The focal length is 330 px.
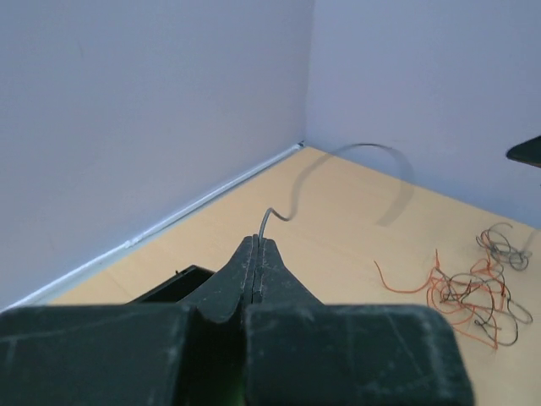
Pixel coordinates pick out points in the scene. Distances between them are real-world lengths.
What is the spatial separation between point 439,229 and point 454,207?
9.5 cm

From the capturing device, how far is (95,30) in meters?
0.433

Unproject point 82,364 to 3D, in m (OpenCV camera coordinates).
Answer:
(-0.018, 0.015, 0.031)

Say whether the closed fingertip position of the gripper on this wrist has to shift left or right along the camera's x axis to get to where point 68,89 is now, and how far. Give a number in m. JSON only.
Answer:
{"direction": "left", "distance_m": 0.267}

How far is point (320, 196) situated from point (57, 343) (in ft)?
2.313

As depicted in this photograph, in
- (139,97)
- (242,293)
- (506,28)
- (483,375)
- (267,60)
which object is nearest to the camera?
(242,293)

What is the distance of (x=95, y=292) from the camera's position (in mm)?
516

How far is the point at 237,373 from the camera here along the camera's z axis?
0.207 feet

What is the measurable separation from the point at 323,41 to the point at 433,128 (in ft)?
1.060

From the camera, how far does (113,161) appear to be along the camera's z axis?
531mm

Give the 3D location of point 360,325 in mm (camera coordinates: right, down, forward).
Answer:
(9, 12, 33)

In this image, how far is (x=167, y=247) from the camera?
0.597 m

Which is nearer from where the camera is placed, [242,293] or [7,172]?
[242,293]

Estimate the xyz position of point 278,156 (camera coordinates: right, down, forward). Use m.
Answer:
(0.015, -0.132, 0.865)

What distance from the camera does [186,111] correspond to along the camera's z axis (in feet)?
1.961

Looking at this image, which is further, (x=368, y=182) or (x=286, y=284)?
(x=368, y=182)

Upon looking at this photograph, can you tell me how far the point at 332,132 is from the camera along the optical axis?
0.874 m

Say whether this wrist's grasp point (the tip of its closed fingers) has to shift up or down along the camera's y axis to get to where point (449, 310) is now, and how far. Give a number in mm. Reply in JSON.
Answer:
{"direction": "down", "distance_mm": 137}

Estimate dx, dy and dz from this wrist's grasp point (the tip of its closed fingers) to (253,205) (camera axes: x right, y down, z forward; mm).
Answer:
(-35, -20, 546)

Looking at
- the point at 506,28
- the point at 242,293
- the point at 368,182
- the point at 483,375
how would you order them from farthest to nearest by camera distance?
the point at 368,182 → the point at 506,28 → the point at 483,375 → the point at 242,293

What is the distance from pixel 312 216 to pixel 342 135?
29.8 cm

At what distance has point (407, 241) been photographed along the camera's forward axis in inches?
23.97

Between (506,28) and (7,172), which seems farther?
(506,28)

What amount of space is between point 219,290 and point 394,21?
29.31 inches

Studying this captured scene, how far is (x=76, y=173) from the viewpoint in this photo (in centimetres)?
49.3

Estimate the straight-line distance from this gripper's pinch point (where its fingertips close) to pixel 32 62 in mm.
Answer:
424

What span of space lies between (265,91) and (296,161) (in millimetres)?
195
